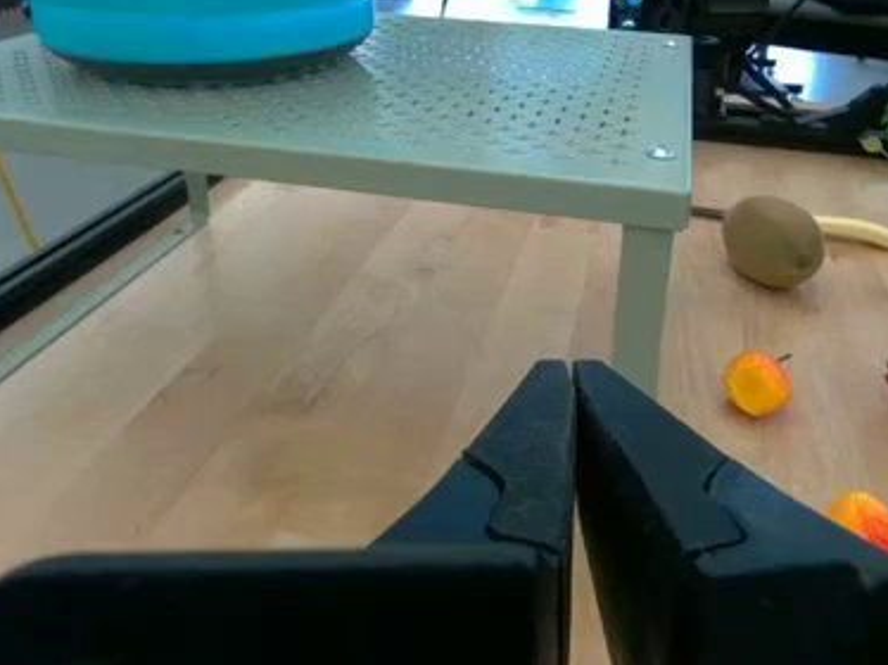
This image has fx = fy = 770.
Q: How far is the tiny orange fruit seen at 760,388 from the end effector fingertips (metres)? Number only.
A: 0.273
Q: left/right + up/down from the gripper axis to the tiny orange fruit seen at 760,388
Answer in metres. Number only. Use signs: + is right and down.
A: [0.112, 0.124]
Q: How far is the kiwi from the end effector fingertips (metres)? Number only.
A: 0.388
